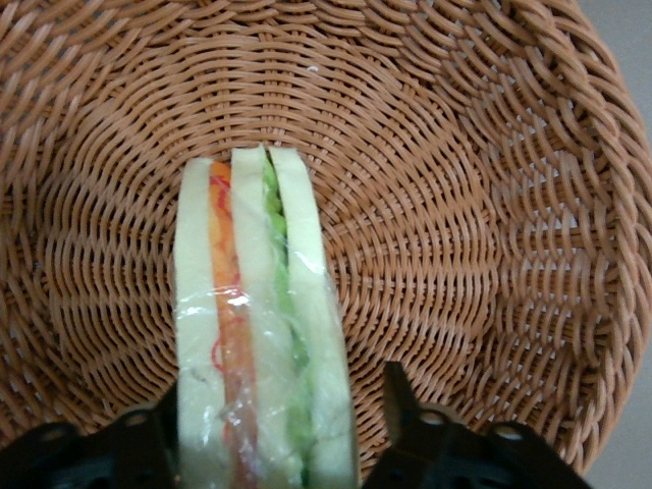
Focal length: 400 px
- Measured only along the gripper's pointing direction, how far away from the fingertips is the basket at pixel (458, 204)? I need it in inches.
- It's 1.1 in.
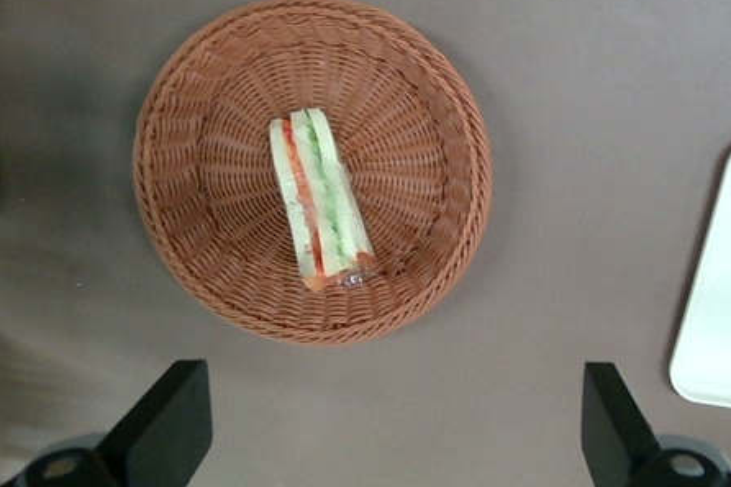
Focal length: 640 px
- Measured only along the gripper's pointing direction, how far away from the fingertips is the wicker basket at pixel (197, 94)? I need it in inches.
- It's 15.1 in.
